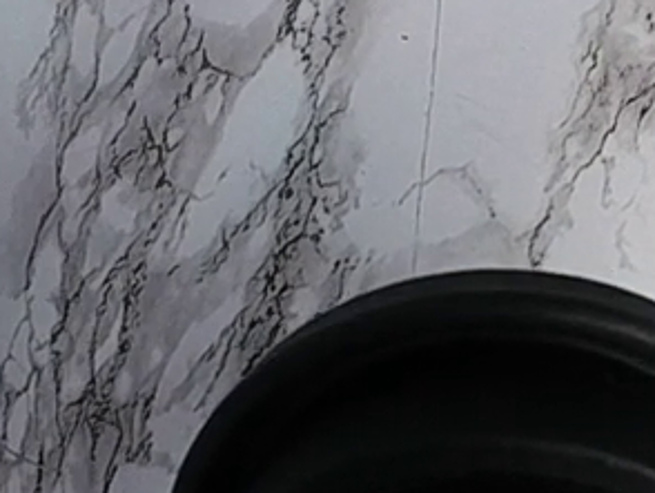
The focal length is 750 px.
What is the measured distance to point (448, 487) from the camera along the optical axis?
0.06 metres

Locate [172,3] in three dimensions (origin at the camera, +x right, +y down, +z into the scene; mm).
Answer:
(-57, -85, 255)

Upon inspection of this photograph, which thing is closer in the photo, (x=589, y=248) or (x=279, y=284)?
(x=589, y=248)

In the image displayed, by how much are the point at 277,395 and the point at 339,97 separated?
0.556 feet

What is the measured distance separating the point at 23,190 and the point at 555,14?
0.624 ft

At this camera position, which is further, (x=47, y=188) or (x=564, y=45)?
(x=47, y=188)

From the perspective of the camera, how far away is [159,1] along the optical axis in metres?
0.26

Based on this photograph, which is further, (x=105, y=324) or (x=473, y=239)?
(x=105, y=324)

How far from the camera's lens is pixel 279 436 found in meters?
0.07

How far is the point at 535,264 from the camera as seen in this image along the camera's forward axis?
0.21 m

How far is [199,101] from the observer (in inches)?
9.68

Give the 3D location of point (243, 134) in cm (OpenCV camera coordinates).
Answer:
(-2.7, -3.5, 24.0)

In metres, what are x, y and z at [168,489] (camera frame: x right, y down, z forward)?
(-0.053, 0.075, 0.229)

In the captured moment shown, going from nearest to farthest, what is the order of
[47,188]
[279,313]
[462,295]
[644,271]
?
[462,295], [644,271], [279,313], [47,188]

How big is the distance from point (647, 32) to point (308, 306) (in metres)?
0.13

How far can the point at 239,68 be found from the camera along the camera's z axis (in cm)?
24.4

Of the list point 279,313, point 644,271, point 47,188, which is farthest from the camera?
point 47,188

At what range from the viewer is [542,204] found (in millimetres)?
212

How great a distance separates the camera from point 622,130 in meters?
0.21

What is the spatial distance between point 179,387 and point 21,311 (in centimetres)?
6.9

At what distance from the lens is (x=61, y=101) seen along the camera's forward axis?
10.29 inches

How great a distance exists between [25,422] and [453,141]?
0.563 feet

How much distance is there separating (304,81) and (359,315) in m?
0.18
